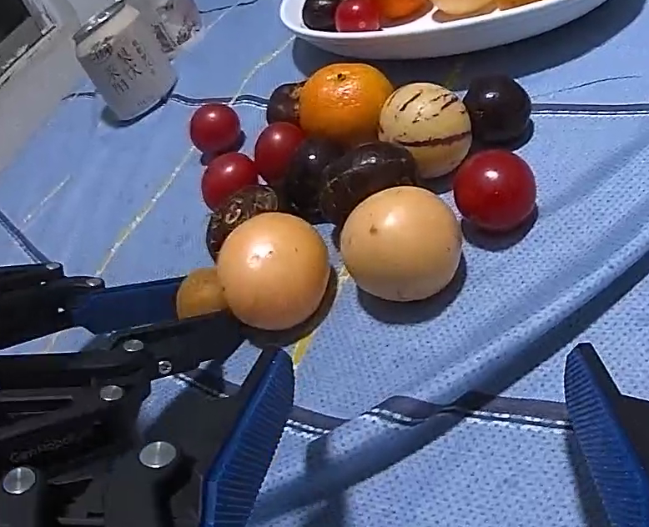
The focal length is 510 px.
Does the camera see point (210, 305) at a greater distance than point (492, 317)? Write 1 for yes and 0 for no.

1

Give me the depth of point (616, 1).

24.4 centimetres

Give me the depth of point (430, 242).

15.7 centimetres

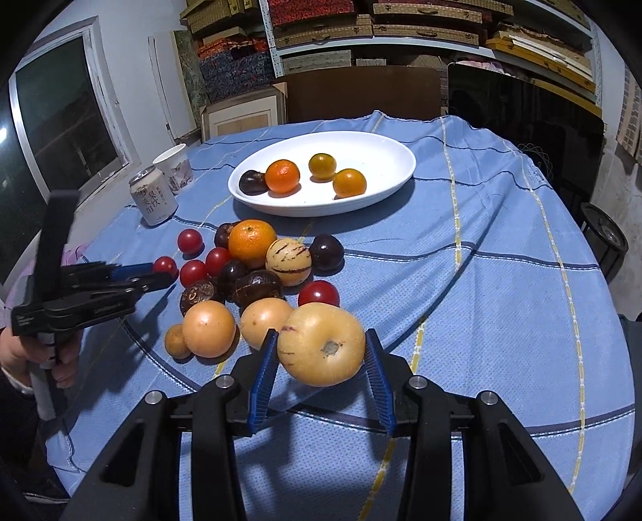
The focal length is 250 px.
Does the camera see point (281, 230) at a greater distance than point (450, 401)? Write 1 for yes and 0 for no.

1

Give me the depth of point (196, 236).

25.2 centimetres

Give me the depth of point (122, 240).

33.2 centimetres

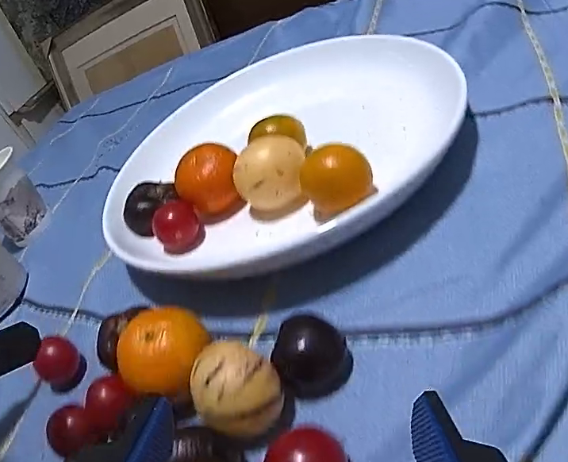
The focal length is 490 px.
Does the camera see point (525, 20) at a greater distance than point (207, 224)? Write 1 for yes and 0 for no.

1

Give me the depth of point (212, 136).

40.0 centimetres

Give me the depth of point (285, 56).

40.3 centimetres

